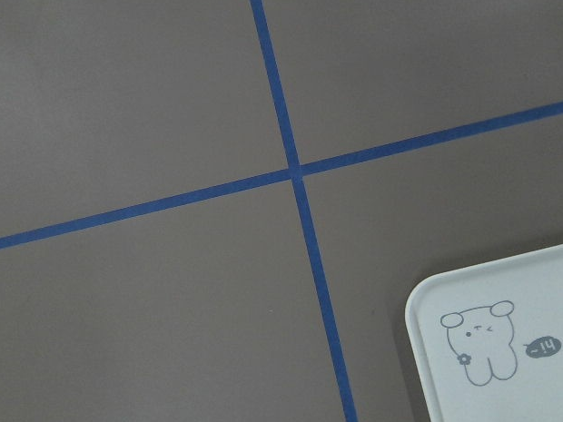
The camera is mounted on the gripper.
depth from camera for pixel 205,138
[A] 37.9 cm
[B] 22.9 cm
A
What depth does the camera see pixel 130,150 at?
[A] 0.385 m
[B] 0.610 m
A
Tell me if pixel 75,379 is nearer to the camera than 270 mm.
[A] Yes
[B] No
B
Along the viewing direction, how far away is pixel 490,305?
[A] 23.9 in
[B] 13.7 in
B
